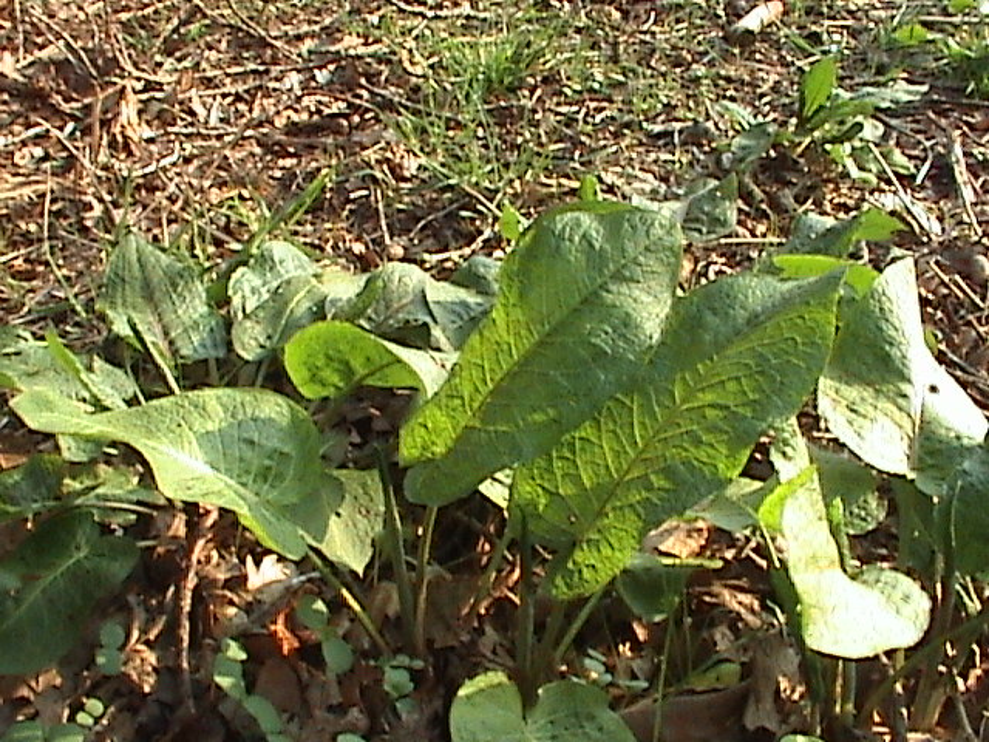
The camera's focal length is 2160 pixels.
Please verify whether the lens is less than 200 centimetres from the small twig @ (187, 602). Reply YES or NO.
YES

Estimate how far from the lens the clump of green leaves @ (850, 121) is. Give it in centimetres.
Around 157.4 centimetres

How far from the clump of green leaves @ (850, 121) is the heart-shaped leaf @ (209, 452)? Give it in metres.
Around 0.724 metres

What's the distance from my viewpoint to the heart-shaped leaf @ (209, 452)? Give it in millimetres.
Around 1006 millimetres

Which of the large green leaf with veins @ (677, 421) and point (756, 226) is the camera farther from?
Point (756, 226)

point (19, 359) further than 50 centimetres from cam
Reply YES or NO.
YES

